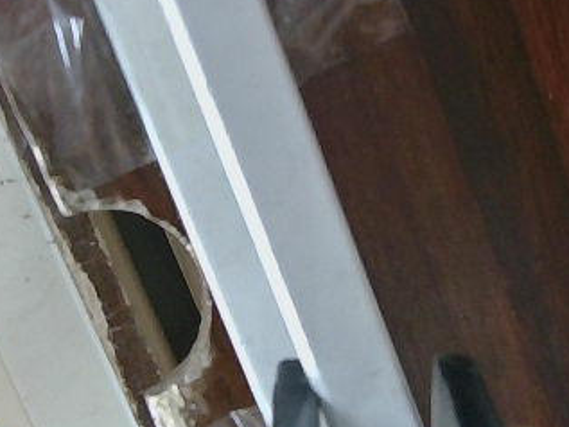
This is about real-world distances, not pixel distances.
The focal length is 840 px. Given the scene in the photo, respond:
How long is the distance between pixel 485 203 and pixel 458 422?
0.143 m

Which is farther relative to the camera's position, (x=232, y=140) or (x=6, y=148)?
(x=6, y=148)

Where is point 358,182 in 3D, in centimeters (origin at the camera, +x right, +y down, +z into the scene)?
(2.2, -1.0, 25.5)

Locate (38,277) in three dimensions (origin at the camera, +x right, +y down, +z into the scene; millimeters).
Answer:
(-71, 18, 247)

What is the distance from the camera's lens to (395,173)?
0.843 ft

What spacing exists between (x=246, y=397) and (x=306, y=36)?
3.09 inches

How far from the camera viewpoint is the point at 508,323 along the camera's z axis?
267mm

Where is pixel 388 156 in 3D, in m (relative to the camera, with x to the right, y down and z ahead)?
(0.032, -0.017, 0.256)

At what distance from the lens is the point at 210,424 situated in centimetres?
17.8

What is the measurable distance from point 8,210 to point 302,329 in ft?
0.455

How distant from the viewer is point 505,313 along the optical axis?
0.875ft

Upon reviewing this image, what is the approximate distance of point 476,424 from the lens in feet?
0.410

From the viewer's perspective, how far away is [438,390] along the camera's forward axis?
0.474 feet

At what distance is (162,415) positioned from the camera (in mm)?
249

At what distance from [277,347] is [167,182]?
0.122 feet

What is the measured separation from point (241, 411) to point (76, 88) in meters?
0.080

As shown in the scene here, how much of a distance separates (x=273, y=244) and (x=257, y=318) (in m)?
0.030

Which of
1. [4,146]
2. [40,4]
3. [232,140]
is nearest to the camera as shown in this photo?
[232,140]

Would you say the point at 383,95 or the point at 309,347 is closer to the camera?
the point at 309,347

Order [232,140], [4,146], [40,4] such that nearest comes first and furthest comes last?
[232,140], [40,4], [4,146]

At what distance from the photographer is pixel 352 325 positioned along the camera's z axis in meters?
0.135

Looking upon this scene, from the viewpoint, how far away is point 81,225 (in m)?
0.241

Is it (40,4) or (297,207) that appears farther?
(40,4)
